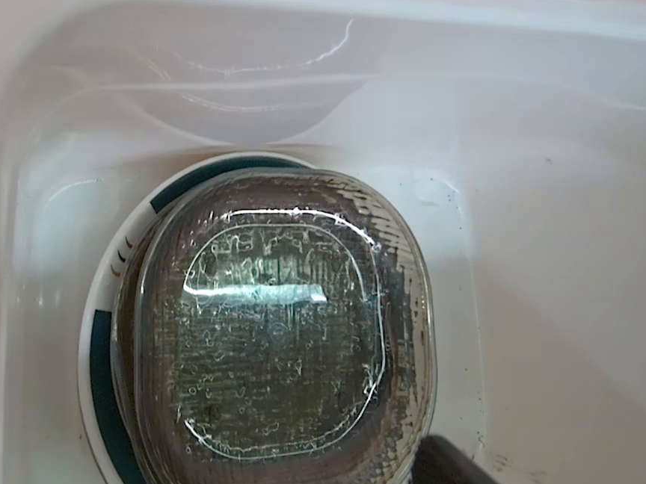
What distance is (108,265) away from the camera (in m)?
0.217

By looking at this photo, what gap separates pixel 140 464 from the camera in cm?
21.1

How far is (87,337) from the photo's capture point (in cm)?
21.5

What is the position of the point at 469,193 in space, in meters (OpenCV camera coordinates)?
(0.085, -0.031, 0.354)

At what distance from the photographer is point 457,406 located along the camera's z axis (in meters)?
0.360

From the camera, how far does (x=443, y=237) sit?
35.7 centimetres

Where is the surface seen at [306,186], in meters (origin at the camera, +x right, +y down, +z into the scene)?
(-0.009, -0.025, 0.240)

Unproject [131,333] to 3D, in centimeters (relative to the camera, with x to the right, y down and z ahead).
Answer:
(-8.1, 3.7, 20.6)

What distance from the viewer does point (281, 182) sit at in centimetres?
23.4

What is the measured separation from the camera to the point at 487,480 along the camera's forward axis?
9.5cm

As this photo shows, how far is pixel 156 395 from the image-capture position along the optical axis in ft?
0.682

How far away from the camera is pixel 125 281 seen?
0.211 metres
